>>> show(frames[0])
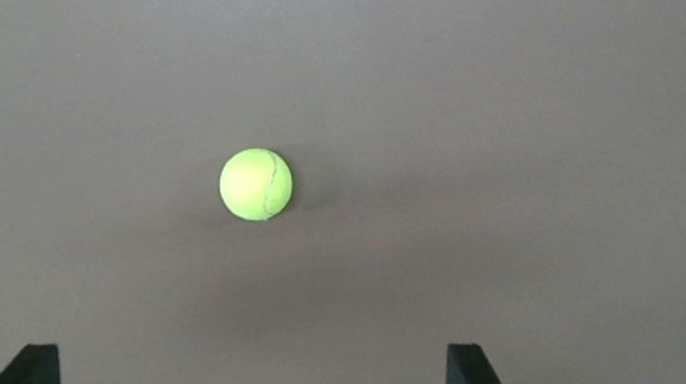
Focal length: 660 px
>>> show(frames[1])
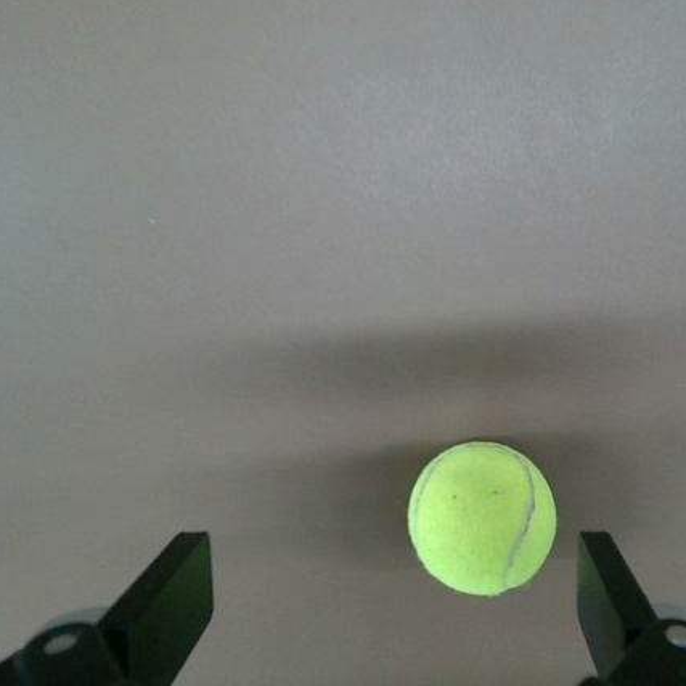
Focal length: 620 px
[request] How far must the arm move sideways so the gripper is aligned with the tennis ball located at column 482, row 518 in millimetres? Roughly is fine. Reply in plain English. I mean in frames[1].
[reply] Relative to the jaws, the side-to-side position of the tennis ball located at column 482, row 518 is 30 millimetres right.
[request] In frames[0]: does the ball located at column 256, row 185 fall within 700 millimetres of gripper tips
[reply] Yes.
